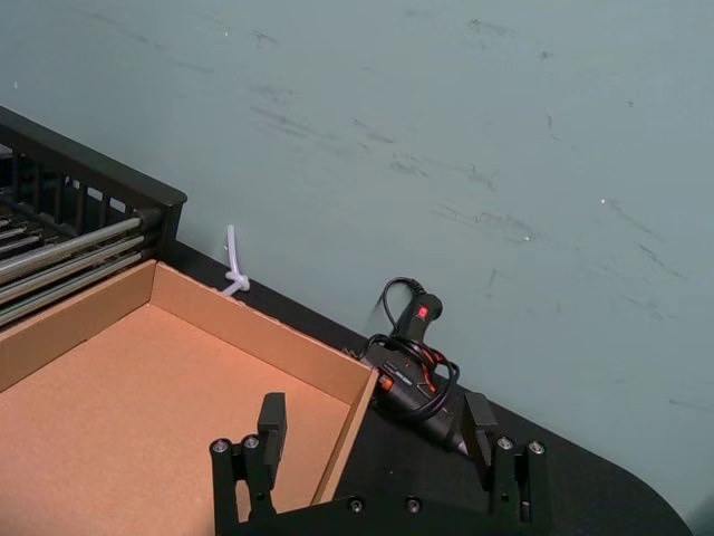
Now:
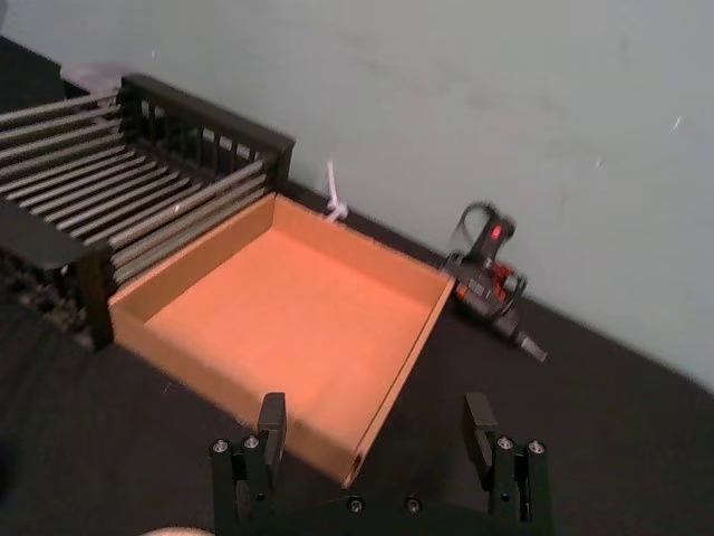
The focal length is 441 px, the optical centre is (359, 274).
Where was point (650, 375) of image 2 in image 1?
[590, 474]
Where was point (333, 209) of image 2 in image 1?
[231, 282]
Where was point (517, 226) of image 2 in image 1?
[443, 306]
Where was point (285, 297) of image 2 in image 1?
[158, 397]
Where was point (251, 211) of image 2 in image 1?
[120, 281]
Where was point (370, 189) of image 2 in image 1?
[277, 260]
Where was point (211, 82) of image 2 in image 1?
[87, 126]
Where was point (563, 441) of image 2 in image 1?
out of view
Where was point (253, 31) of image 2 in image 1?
[145, 73]
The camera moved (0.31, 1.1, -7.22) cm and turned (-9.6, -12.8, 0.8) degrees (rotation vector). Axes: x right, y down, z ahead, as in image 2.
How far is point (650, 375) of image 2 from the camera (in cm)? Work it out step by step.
In image 1: (590, 474)
Lens distortion: small
Corrected for the turn = (590, 474) rotated by (9.6, 12.8, -0.8) degrees = (716, 410)
Disparity in x = 716 - 650 = 66 px
Pixels from centre = 716 - 359 = 357 px
Depth = (focal length · move right - pixels from centre · move ahead) / disparity = (441 · 0.31 - 357 · (-7.22)) / 66 = (136.71 - (-2577.54)) / 66 = 2714.25 / 66 = 41.1 cm
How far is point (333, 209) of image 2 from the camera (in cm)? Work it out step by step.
In image 1: (231, 282)
Lens distortion: small
Corrected for the turn = (231, 282) rotated by (9.6, 12.8, -0.8) degrees = (332, 209)
Disparity in x = 332 - 333 = -1 px, too small to triangulate
Estimated depth ≈ 51.1 cm
